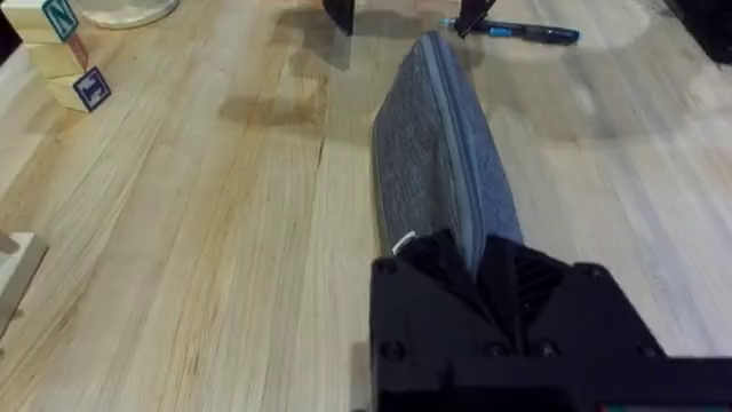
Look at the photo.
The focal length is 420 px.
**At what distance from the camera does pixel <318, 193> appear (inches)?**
roughly 12.2 inches

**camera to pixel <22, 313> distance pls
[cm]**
roughly 25.2 centimeters

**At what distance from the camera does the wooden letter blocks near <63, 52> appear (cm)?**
roughly 32.5 centimeters

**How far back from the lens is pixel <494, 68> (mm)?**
roughly 404 millimeters

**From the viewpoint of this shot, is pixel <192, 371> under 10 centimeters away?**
no

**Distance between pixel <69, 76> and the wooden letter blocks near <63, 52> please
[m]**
roughly 0.023 meters

